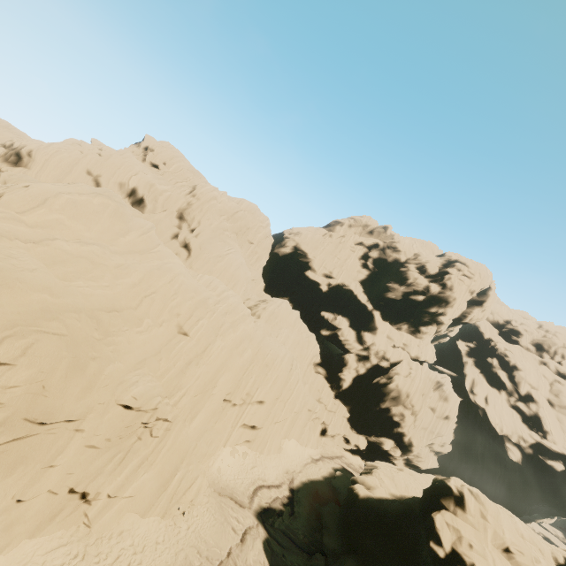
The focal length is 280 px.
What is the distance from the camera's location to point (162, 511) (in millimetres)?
18125

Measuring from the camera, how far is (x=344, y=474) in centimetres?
3556

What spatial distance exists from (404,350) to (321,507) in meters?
27.0

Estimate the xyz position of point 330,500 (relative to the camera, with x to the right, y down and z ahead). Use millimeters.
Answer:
(4733, 21721, 28312)

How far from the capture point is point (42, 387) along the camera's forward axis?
1300 cm

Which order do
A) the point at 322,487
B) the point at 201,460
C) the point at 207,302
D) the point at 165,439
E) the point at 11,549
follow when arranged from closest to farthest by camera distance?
the point at 11,549 < the point at 165,439 < the point at 201,460 < the point at 207,302 < the point at 322,487

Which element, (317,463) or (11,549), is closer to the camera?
(11,549)

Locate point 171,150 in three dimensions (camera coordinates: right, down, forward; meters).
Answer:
(-19.86, -23.48, 50.25)

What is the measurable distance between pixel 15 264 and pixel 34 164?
27.4 m

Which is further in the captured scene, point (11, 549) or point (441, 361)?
point (441, 361)

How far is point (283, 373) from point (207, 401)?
9.47 metres

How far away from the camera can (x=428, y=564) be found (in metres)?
18.4

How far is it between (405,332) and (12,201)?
4997cm

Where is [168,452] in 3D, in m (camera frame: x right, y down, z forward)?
(-8.17, 12.08, 20.19)

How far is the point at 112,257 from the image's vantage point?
66.9 feet

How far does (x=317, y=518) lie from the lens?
2542 cm

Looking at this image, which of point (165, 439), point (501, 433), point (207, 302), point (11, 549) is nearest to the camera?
point (11, 549)

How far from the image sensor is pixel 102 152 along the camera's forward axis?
1414 inches

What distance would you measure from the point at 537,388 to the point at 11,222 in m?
74.0

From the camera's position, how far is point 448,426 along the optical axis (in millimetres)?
46438

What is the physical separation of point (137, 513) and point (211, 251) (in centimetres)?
2670

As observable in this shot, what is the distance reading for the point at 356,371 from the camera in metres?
44.2
